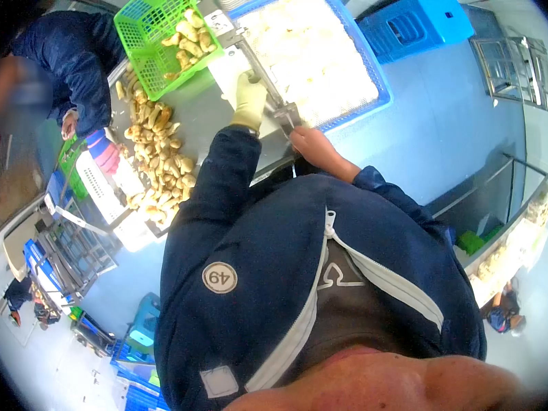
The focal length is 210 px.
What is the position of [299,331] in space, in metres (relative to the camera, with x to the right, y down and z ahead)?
(0.016, 0.087, 0.125)

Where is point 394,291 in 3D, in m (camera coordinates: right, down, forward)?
(0.085, 0.061, 0.123)

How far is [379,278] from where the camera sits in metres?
0.134

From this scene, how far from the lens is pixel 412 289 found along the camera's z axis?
0.391ft

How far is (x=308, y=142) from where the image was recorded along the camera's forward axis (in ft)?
1.307

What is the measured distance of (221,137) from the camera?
0.365 meters

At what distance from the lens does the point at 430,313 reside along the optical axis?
4.34 inches

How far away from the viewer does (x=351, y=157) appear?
1332 mm

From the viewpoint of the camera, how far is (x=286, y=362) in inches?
4.54

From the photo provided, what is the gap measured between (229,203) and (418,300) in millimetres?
286

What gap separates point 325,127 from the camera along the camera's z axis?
2.388ft

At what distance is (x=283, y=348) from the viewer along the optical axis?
12.0 centimetres

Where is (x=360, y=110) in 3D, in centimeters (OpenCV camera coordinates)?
(32.0, -35.6, 68.4)
